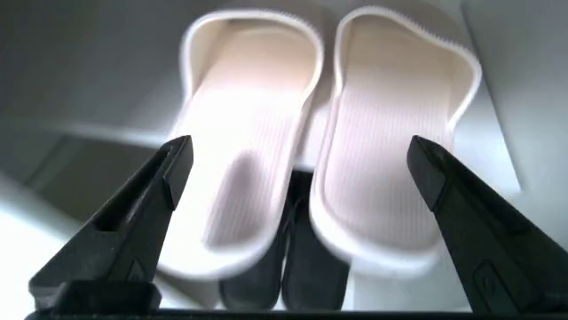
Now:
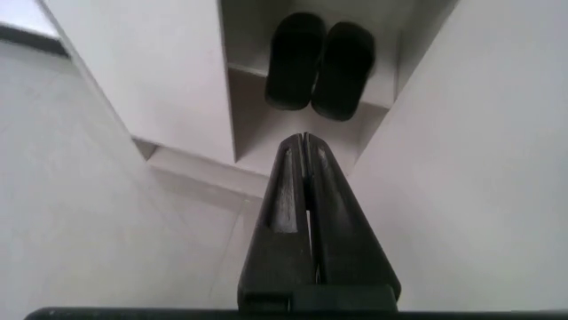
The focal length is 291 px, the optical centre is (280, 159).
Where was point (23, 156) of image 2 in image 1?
out of view
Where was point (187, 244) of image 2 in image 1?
out of view
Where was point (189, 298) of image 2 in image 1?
out of view
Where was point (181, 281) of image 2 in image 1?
out of view
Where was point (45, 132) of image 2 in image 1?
out of view
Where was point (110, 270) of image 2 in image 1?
out of view
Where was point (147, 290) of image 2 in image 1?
out of view
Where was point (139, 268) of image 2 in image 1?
out of view
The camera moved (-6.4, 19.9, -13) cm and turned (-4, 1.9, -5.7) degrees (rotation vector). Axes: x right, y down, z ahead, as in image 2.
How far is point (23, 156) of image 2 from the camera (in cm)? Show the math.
Match in image 1: out of view, so can't triangulate
Depth by eye ~ 82.9 cm
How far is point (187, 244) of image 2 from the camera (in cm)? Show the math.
Match in image 1: out of view, so can't triangulate
Depth by eye ~ 87.2 cm
